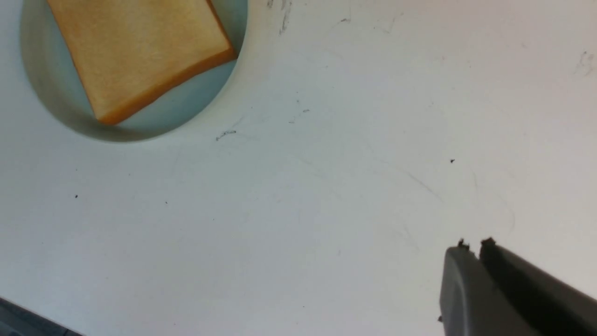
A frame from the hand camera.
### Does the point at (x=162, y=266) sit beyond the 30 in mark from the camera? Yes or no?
no

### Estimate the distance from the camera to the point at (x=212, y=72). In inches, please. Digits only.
12.8

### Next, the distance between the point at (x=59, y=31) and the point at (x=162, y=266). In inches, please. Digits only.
8.3

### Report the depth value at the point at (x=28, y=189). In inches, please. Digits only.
13.9

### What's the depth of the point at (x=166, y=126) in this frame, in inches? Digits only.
13.0

